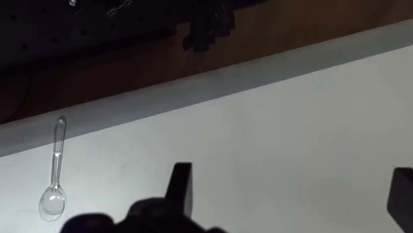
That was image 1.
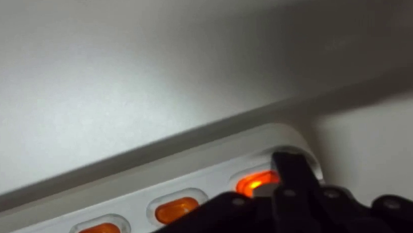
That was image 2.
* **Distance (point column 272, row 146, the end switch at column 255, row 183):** 21 mm.
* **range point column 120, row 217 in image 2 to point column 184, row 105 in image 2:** 64 mm.
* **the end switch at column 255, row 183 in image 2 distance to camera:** 175 mm.
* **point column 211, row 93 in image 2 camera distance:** 191 mm.
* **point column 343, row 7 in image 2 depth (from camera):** 177 mm.
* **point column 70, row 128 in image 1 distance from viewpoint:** 435 mm.
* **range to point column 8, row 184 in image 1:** 421 mm.
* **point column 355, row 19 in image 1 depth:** 1335 mm.
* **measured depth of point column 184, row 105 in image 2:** 193 mm.
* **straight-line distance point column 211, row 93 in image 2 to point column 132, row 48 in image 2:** 44 mm.
